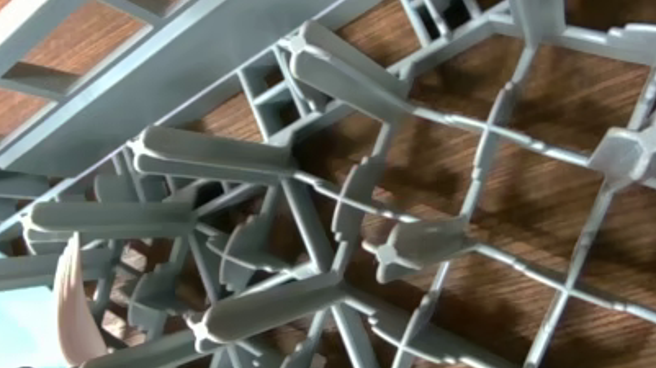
So how far away from us is pixel (409, 46) in this picture?
Options: 1.751 m | 0.423 m | 0.861 m | 0.208 m
0.208 m

What's the z-distance of pixel (272, 334) from the camera?
Options: 0.120 m | 0.215 m
0.215 m

How far is pixel (450, 95) from me, looking through this camera?
Options: 0.200 m | 0.409 m | 0.286 m | 0.140 m
0.200 m

Estimate depth: pixel (629, 97).
Options: 0.178 m | 0.090 m | 0.046 m
0.178 m

i need the depth for pixel (488, 46)
Options: 0.019 m | 0.195 m | 0.090 m | 0.041 m
0.195 m

Depth to pixel (198, 33), please.
Options: 0.096 m | 0.191 m
0.191 m

